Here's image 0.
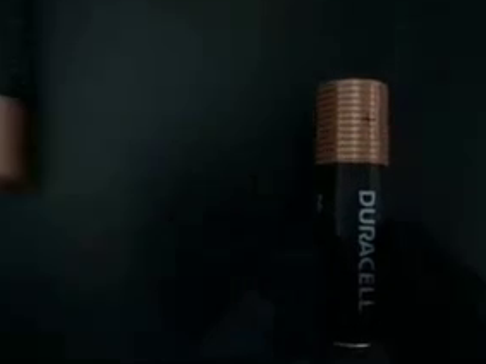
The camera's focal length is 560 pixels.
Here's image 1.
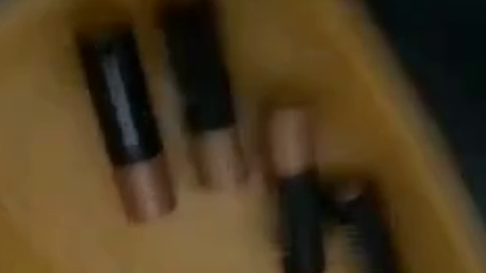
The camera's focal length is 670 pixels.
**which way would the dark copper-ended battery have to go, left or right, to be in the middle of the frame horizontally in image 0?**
left

